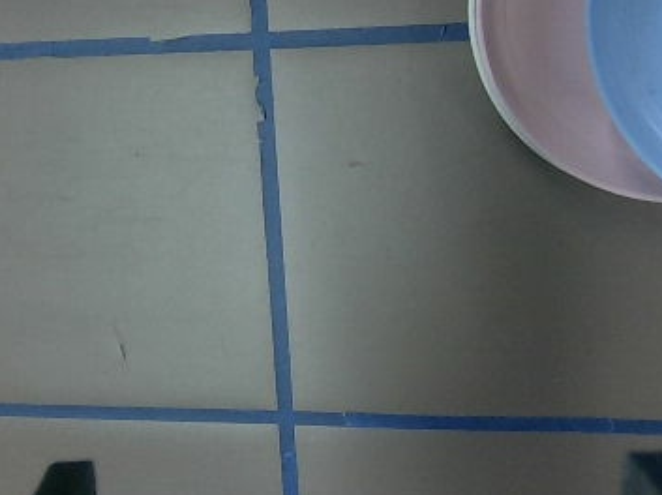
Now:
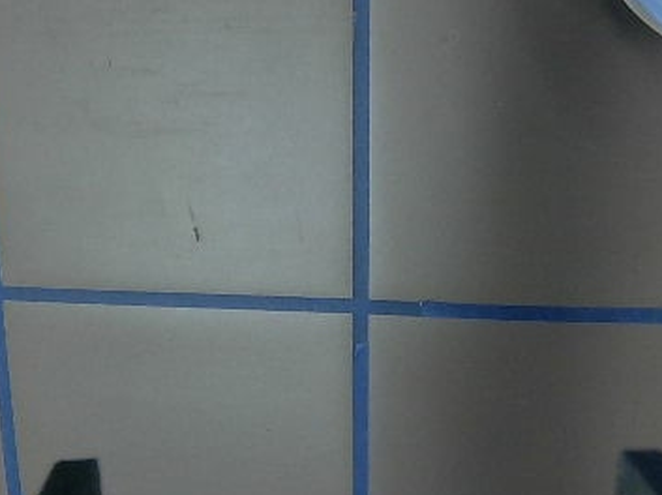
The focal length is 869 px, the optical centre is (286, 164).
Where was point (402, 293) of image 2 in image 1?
[325, 404]
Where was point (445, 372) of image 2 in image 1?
[372, 479]
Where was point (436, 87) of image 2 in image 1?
[344, 209]
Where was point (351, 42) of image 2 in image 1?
[259, 168]
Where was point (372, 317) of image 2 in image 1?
[297, 428]
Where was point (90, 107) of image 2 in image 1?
[12, 233]
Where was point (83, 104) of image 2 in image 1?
[4, 230]
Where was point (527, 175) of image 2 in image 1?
[440, 292]
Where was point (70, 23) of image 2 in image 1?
out of view
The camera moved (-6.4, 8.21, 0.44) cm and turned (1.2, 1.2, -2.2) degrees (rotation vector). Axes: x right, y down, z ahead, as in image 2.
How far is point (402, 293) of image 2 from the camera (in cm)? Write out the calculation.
In image 1: (325, 404)
Lens distortion: small
Corrected for the turn = (325, 404) rotated by (-1.2, -1.2, 2.2) degrees = (297, 425)
Shift in y = 425 - 293 = 132 px
Pixels from centre = 425 - 164 = 261 px
Depth = (focal length × move down - pixels from centre × move ahead) / shift = (869 × 8.21 - 261 × 0.44) / 132 = (7134.49 - 114.84) / 132 = 7019.65 / 132 = 53.2 cm
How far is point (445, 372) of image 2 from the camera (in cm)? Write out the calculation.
In image 1: (372, 479)
Lens distortion: small
Corrected for the turn = (372, 479) rotated by (-1.2, -1.2, 2.2) degrees = (342, 502)
Shift in y = 502 - 372 = 130 px
Pixels from centre = 502 - 164 = 338 px
Depth = (focal length × move down - pixels from centre × move ahead) / shift = (869 × 8.21 - 338 × 0.44) / 130 = (7134.49 - 148.72) / 130 = 6985.77 / 130 = 53.7 cm
